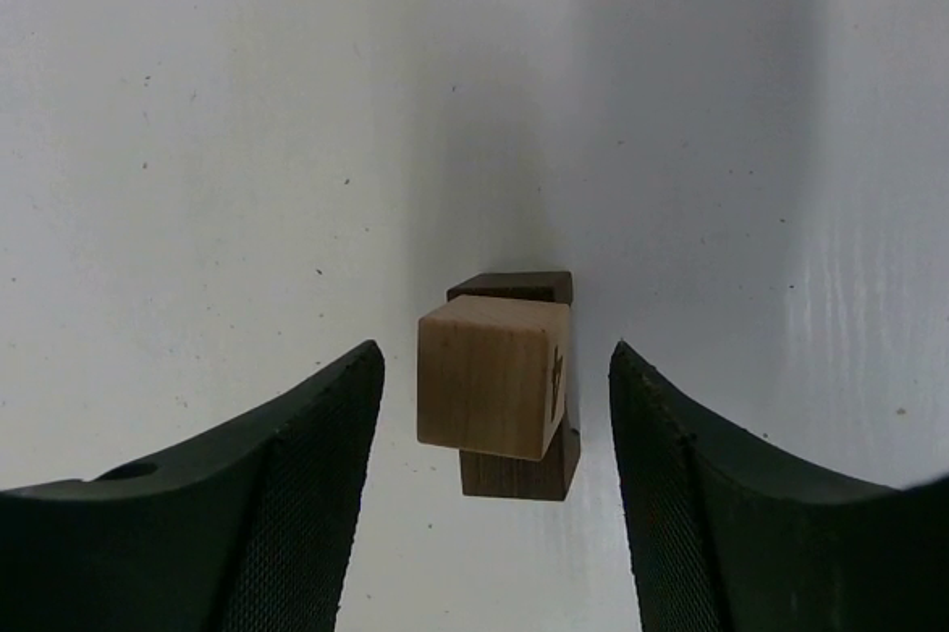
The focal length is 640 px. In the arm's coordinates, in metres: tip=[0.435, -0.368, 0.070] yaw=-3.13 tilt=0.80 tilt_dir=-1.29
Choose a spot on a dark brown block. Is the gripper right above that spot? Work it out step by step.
Dark brown block: pixel (518, 474)
Going straight down, the gripper lands at: (491, 354)
Gap right in the picture ≈ 0.002 m
Gap up in the picture ≈ -0.037 m
Picture right, in the arm's axes = (cos(yaw), sin(yaw)) = (cos(-3.13), sin(-3.13)) = (-1.000, -0.012)
Picture up, in the arm's axes = (-sin(yaw), cos(yaw)) = (0.012, -1.000)
Move = gap right × picture right + gap up × picture up = 0.002 × (-1.000, -0.012) + (-0.037) × (0.012, -1.000) = (-0.002, 0.037) m
Target = tip + move = (0.435, -0.368) + (-0.002, 0.037) = (0.433, -0.331) m
Distance to move = √((-0.002)² + 0.037²) = 0.037 m
Lined up (within 0.02 m)? 0.037 ≥ 0.02, so no
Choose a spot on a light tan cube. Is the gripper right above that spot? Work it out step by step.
Light tan cube: pixel (489, 377)
Going straight down, the gripper lands at: (491, 354)
Gap right in the picture ≈ 0.003 m
Gap up in the picture ≈ -0.002 m
Picture right, in the arm's axes = (cos(yaw), sin(yaw)) = (cos(-3.13), sin(-3.13)) = (-1.000, -0.012)
Picture up, in the arm's axes = (-sin(yaw), cos(yaw)) = (0.012, -1.000)
Move = gap right × picture right + gap up × picture up = 0.003 × (-1.000, -0.012) + (-0.002) × (0.012, -1.000) = (-0.003, 0.002) m
Target = tip + move = (0.435, -0.368) + (-0.003, 0.002) = (0.432, -0.366) m
Distance to move = √((-0.003)² + 0.002²) = 0.004 m
Lined up (within 0.02 m)? 0.004 < 0.02, so yes
